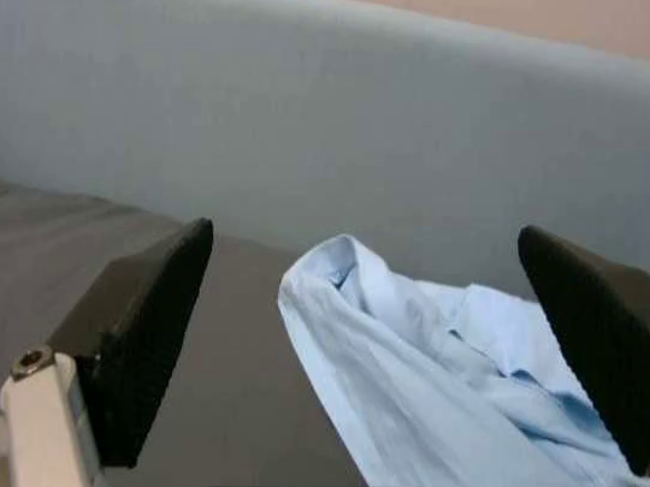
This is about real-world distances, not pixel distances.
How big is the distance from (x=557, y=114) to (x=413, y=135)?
25.4 centimetres

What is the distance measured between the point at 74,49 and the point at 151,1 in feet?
0.552

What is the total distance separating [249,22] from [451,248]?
19.68 inches

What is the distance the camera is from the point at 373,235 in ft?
2.568

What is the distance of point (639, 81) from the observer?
65.0 cm

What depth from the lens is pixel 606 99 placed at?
66.4 centimetres

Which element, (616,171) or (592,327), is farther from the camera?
(616,171)

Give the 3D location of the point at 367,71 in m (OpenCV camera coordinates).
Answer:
(0.077, -0.233, 0.698)

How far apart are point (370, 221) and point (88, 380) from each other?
2.353ft

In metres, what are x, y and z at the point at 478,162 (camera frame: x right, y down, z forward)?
(0.285, -0.112, 0.718)

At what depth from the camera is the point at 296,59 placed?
0.708m

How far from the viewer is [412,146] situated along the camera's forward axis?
0.720 m

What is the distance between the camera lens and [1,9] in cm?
72.1

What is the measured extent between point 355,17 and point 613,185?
20.64 inches

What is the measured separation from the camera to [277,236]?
80.5cm

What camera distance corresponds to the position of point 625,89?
0.656 m

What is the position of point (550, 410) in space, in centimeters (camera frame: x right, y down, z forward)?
(23.7, 13.1, 40.3)

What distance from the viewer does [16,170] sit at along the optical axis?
805 mm

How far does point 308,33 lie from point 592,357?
67.7 cm

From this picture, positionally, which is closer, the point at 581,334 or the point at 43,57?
the point at 581,334
